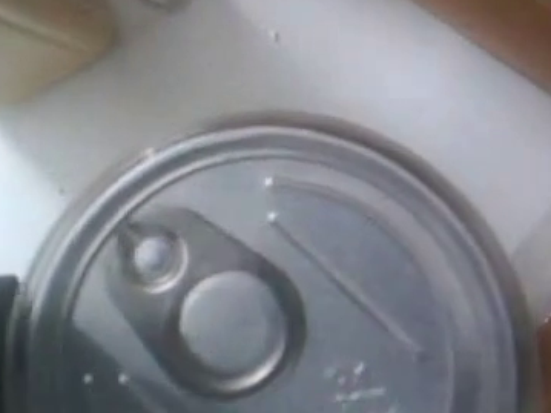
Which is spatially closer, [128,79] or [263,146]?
[263,146]

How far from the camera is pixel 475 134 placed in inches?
8.86

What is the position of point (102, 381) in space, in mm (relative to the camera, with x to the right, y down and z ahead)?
(-24, 24, 107)

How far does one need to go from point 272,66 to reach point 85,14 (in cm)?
6.0

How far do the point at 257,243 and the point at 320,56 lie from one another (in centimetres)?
13.3

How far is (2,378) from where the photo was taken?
0.10 m

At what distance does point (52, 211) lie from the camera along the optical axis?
0.23m

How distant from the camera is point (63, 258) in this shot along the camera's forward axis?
0.346ft

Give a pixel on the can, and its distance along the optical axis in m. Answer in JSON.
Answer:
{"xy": [261, 326], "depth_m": 0.107}

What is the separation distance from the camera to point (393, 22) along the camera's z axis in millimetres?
227

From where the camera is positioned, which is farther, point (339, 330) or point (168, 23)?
point (168, 23)

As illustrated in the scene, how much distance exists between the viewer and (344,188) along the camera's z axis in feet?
0.35

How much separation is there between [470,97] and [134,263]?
0.15 m

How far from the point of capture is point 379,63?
0.23 m

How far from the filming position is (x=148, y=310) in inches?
4.20

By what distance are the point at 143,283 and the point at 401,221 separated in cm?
3.7

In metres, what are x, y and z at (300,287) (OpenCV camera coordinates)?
(0.003, 0.011, 0.107)
